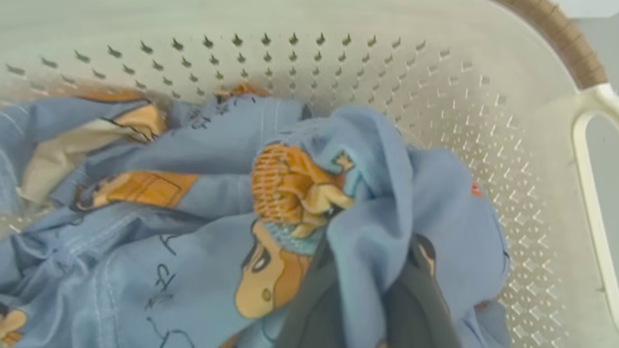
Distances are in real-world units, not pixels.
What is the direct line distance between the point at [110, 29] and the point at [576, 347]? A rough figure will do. 22 cm
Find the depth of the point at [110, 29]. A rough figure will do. 15 cm
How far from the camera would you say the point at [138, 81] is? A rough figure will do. 17 cm
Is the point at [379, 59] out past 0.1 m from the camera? yes
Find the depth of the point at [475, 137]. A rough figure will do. 19 cm
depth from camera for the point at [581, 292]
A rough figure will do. 15 cm
